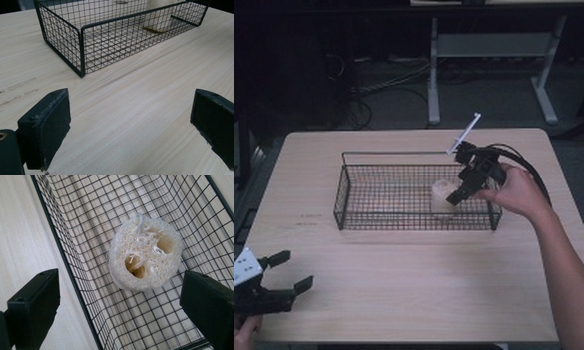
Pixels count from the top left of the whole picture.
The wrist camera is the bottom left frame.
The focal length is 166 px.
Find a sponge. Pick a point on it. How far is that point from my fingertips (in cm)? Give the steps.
Where the fingertips would meet: at (116, 275), depth ≈ 11.2 cm
Sponge: at (146, 253), depth ≈ 13.7 cm
Forward = object depth - fingertip depth = 13.7 - 11.2 = 2.5 cm
Right of the fingertips ≈ 2.6 cm
Down from the fingertips ≈ -1.7 cm
Distance = sqrt(forward^2 + right^2 + down^2) = sqrt(2.5^2 + 2.6^2 + (-1.7)^2) = 4.0 cm
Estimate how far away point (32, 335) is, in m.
0.07
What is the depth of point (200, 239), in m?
0.21
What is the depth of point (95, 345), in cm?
20.8
